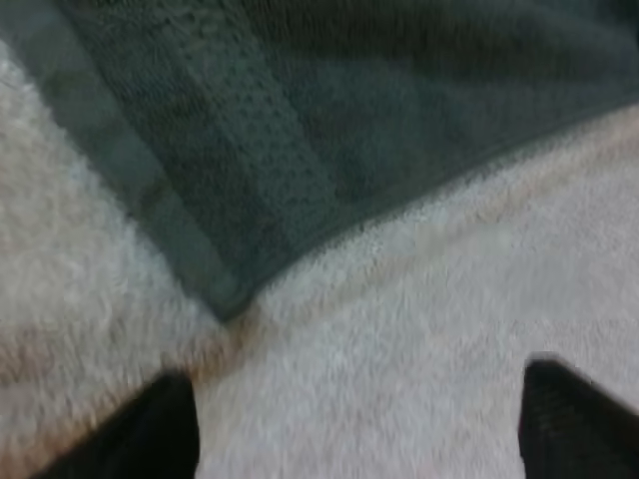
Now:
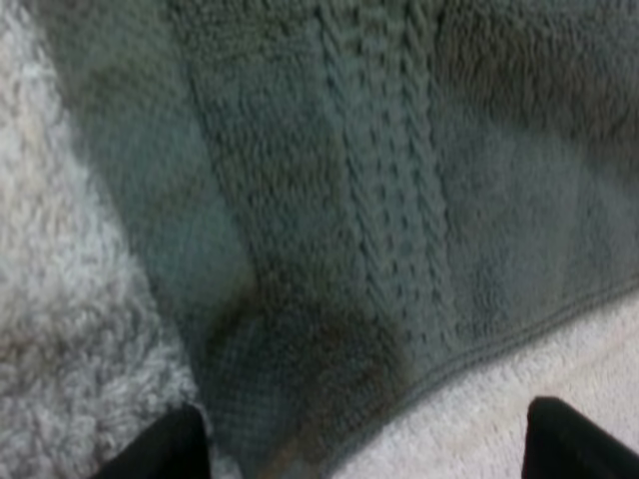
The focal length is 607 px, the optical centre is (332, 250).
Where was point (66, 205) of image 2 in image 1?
[50, 139]
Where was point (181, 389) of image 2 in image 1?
[140, 242]
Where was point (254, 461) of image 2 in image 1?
[202, 290]
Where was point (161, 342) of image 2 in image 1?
[121, 213]
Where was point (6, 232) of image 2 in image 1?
[22, 154]
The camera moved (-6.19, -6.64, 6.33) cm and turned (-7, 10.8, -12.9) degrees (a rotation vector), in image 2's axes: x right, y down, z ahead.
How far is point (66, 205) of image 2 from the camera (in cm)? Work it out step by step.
Match in image 1: (50, 139)
Lens distortion: small
With the camera's turn undone = (50, 139) rotated by (7, -10.8, 12.9) degrees = (-71, -42)
Shift in y = -42 - 205 = -247 px
Pixels from centre = -42 - 250 = -292 px
Depth = (focal length · move down - pixels from centre · move ahead) / shift = (607 · (-6.64) - (-292) · 6.33) / (-247) = (-4030.48 - (-1848.36)) / (-247) = -2182.12 / (-247) = 8.8 cm
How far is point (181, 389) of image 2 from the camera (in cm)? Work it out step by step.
Match in image 1: (140, 242)
Lens distortion: small
With the camera's turn undone = (140, 242) rotated by (7, -10.8, 12.9) degrees = (18, 103)
Shift in y = 103 - 389 = -286 px
Pixels from centre = 103 - 250 = -147 px
Depth = (focal length · move down - pixels from centre · move ahead) / shift = (607 · (-6.64) - (-147) · 6.33) / (-286) = (-4030.48 - (-930.51)) / (-286) = -3099.97 / (-286) = 10.8 cm
